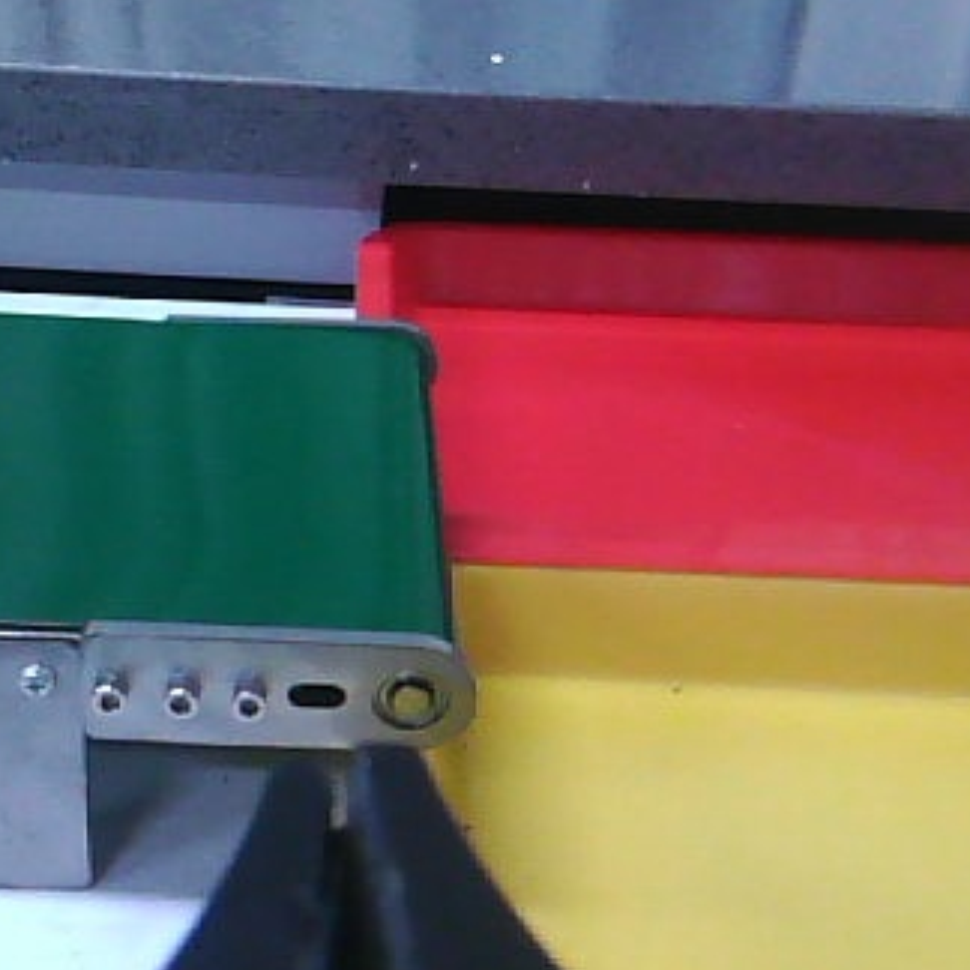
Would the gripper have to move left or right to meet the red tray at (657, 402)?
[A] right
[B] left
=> [A]
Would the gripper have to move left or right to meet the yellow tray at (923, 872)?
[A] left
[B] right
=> [B]
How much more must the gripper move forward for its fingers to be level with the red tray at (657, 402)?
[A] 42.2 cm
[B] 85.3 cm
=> [A]
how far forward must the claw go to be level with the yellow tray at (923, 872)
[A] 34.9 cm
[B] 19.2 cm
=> [B]
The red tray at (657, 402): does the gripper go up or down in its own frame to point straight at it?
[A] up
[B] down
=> [B]
